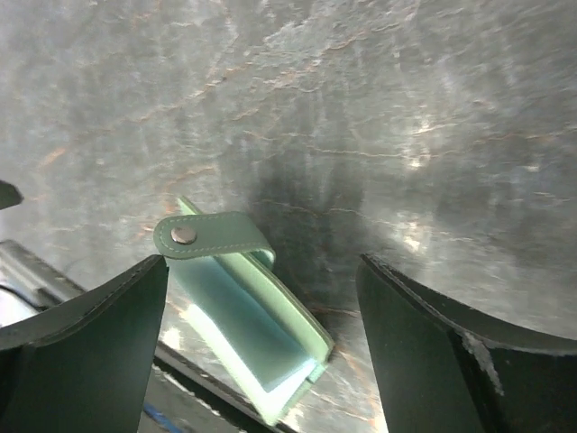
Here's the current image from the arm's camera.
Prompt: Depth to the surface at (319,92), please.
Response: Maybe 19.4 cm.

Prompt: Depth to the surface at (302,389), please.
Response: Maybe 24.0 cm.

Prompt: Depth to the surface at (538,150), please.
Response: Maybe 14.5 cm.

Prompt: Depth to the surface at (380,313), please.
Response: Maybe 12.0 cm.

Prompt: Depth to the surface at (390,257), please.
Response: Maybe 19.0 cm.

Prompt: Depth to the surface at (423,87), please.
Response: Maybe 16.3 cm.

